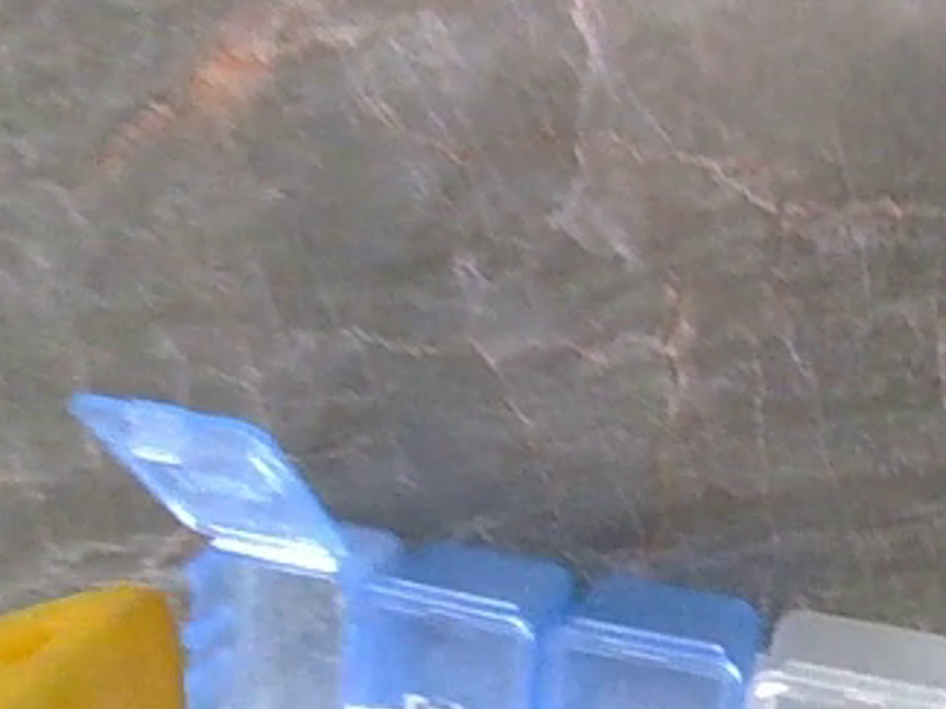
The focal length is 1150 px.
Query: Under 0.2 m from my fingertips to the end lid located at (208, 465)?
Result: Yes.
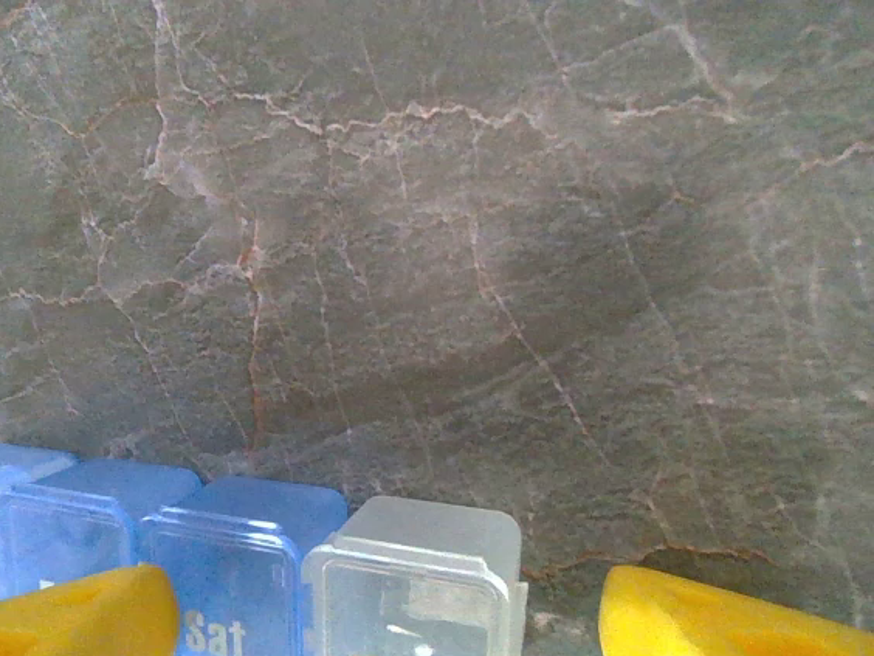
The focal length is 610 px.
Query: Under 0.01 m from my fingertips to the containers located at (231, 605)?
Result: No.
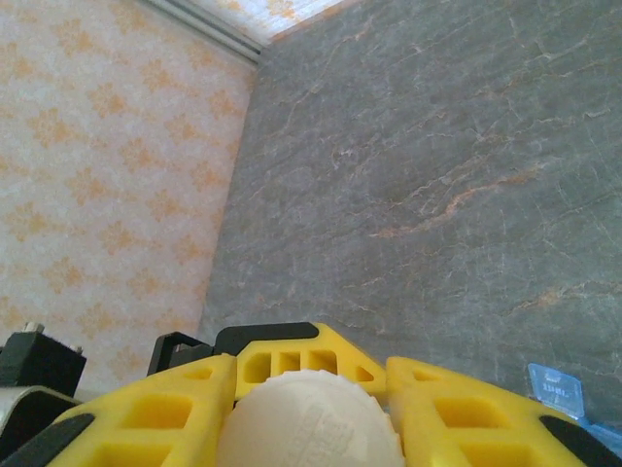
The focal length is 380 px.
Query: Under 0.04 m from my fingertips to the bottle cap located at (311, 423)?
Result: Yes.
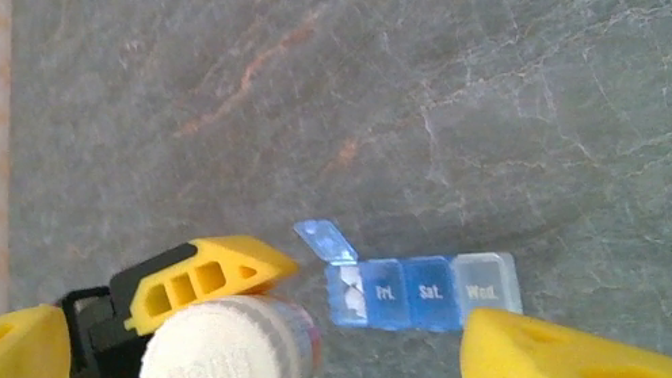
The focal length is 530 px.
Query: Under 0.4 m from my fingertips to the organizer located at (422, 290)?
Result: Yes.
